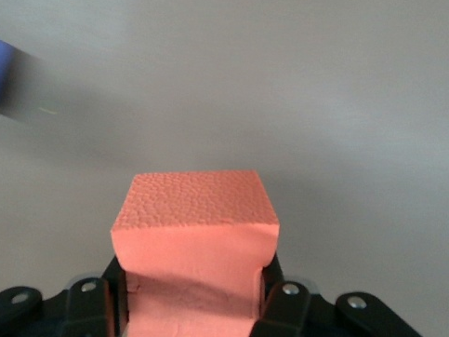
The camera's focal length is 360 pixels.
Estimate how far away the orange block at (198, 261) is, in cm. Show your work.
Actual size: about 5.3 cm
Opposite edges: (120, 261), (270, 261)
Size in pixels = 270 - 120 = 150 px
Depth = focal length * actual size / size in pixels = 360 * 5.3 / 150 = 12.7 cm
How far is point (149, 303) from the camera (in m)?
0.129
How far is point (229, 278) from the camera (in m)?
0.128
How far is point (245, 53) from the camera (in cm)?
33.5
